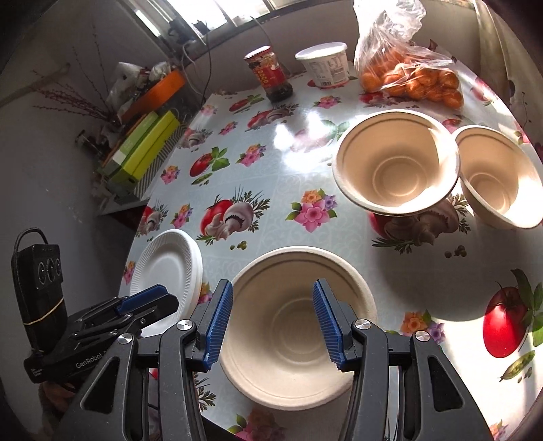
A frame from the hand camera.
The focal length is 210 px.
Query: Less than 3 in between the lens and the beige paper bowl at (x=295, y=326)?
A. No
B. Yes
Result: A
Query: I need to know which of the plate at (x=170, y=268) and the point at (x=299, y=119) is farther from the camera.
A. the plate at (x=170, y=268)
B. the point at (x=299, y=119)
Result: B
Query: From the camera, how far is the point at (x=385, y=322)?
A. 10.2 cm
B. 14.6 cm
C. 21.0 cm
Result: B
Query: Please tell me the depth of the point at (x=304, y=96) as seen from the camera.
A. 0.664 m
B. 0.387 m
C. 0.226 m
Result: B
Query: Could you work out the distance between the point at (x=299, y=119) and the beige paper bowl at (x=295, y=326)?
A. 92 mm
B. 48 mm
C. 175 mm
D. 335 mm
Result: D
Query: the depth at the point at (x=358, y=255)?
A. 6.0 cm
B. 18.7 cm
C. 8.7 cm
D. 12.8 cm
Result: B
